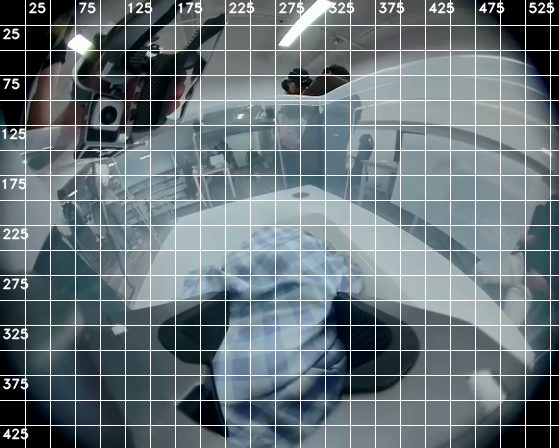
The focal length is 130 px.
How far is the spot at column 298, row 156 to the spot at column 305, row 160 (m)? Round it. 0.02
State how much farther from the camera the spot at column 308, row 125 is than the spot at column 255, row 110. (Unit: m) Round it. 0.04
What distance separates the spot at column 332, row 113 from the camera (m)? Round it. 0.21
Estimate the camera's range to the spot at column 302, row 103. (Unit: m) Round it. 0.23
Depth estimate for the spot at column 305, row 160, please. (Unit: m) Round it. 0.31
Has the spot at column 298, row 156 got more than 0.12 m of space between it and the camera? Yes
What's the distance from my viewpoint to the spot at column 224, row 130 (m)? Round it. 0.23
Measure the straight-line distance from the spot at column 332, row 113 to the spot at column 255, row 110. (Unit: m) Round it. 0.16
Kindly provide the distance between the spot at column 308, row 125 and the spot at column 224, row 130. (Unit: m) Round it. 0.19
